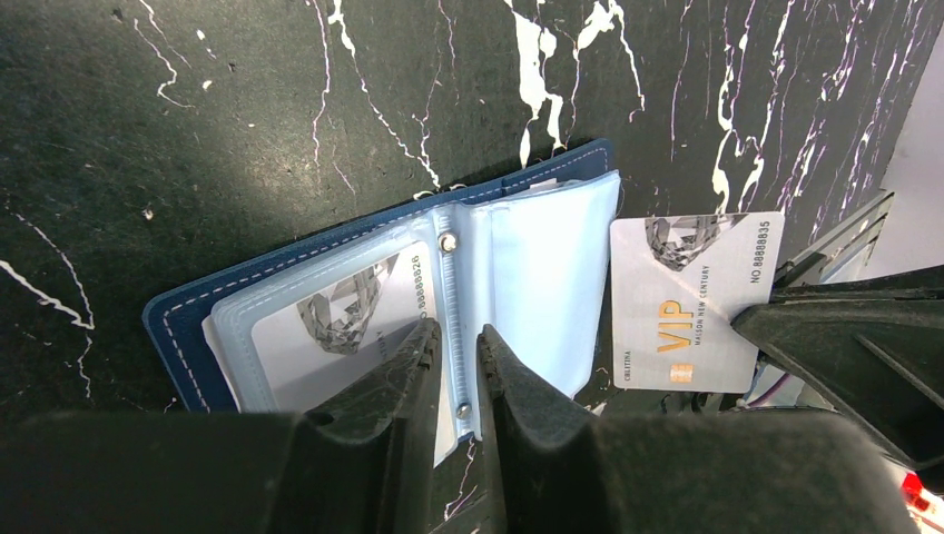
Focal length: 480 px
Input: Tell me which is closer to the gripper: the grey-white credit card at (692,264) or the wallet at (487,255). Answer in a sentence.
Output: The wallet — that one's closer.
